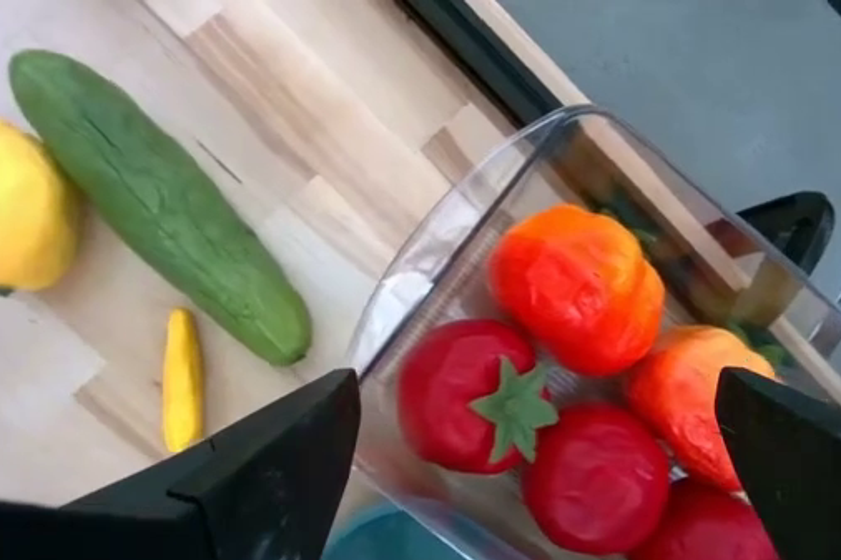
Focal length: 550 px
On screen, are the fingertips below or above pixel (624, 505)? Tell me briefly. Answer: In the image, the fingertips are above pixel (624, 505).
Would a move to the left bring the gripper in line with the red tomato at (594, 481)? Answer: no
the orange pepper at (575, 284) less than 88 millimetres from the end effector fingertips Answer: no
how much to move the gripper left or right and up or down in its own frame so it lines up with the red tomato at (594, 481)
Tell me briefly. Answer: You'd move 34 millimetres to the right and 96 millimetres down.
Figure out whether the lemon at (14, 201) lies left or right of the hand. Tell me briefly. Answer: The lemon at (14, 201) is positioned to the gripper's left.
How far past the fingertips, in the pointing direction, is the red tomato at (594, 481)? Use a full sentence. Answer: The forward offset of the red tomato at (594, 481) from the gripper's fingertips along the approach axis is 93 millimetres.
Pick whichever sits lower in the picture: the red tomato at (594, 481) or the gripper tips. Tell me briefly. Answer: The red tomato at (594, 481) is lower in the picture.
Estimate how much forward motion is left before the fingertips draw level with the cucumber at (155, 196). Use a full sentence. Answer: Ignoring sideways offset, the cucumber at (155, 196) is ahead of the fingertips along the approach axis by 129 millimetres.
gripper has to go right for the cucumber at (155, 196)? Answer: no
